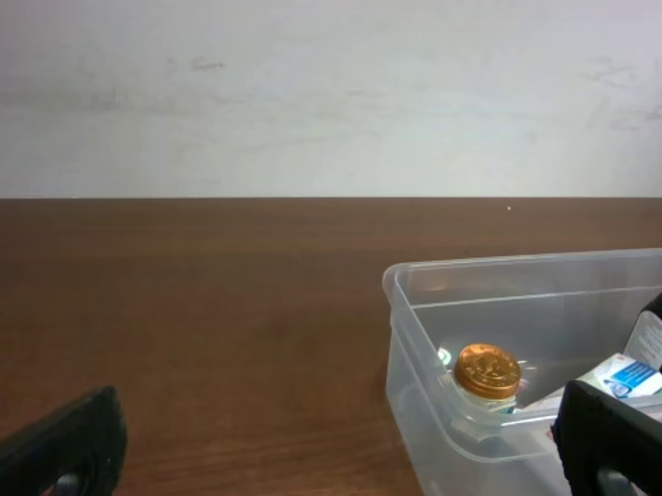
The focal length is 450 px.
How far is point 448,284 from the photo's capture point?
1.010 feet

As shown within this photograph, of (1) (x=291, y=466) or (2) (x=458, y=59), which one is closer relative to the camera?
(1) (x=291, y=466)

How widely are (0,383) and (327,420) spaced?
23.0cm

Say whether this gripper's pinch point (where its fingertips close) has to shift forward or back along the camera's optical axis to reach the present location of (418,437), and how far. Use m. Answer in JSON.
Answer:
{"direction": "forward", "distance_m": 0.176}

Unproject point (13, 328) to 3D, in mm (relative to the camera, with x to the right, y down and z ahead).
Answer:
(-257, 65, 367)

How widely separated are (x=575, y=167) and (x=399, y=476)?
58.8cm

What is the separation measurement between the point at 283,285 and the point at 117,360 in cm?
16.1

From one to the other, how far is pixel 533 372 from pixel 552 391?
0.022 meters

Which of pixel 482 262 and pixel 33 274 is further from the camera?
pixel 33 274

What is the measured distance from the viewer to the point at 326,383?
0.335 metres

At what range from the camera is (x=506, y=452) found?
21.0 cm

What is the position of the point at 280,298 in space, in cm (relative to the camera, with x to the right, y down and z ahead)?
(-4.7, 4.8, 42.6)

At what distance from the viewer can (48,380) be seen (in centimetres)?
32.1

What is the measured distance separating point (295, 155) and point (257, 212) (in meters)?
0.095

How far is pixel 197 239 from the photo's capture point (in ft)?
1.690

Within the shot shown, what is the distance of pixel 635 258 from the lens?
0.334m

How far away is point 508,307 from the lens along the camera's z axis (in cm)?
32.9

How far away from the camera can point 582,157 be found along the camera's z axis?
67.0 cm

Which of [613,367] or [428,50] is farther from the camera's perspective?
[428,50]

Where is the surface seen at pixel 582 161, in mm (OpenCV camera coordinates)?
(387, -133, 673)

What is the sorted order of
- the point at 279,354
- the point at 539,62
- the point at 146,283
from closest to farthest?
the point at 279,354, the point at 146,283, the point at 539,62

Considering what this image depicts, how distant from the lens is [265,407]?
1.030 ft

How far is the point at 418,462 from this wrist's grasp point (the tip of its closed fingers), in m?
0.211

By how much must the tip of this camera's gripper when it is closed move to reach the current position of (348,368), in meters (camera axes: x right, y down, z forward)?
(0.012, 0.061, 0.256)

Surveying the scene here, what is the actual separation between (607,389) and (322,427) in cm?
19.3

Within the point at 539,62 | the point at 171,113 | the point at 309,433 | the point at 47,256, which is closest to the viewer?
the point at 309,433

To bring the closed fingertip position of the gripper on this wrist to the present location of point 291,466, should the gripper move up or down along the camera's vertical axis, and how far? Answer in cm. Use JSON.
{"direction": "down", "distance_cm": 10.1}
